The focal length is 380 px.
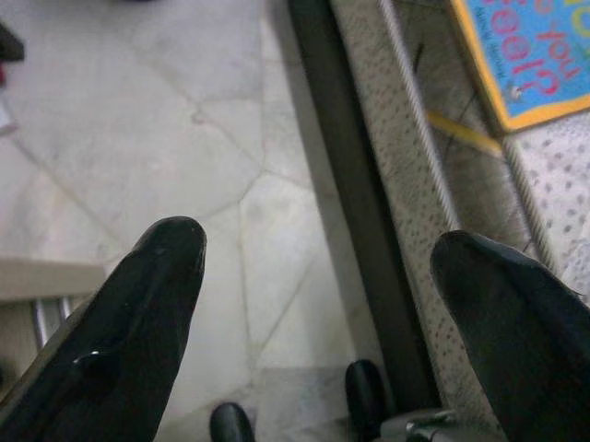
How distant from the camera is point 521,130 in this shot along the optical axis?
13.12 inches

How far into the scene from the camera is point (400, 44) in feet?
1.346

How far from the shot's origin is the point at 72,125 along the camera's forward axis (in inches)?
29.33

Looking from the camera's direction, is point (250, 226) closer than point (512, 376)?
No

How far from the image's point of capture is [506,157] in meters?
0.338

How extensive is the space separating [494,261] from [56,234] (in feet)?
2.623

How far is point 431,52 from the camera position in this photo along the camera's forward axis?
37.6 centimetres

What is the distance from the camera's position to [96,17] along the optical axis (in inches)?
31.67

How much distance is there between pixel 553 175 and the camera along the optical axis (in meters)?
0.331

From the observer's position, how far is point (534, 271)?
0.073 meters

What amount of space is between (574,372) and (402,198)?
0.448 m

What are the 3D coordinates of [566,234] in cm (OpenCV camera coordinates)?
(23.5, 1.2, 32.3)

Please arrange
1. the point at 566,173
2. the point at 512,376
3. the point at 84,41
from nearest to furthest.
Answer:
1. the point at 512,376
2. the point at 566,173
3. the point at 84,41

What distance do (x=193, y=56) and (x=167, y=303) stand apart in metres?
0.834

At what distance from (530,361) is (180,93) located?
0.818 m

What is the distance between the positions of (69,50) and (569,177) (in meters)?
0.907

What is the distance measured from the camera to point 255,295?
713mm

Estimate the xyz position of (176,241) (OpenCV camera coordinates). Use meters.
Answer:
(-0.026, 0.005, 0.083)

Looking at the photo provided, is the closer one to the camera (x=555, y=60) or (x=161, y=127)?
(x=555, y=60)

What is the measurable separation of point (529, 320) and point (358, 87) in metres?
0.535

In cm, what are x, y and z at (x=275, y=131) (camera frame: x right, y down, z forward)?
(-4.4, -18.5, 77.9)

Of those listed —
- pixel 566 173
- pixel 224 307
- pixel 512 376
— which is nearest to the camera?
pixel 512 376

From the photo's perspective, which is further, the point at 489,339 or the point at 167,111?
the point at 167,111
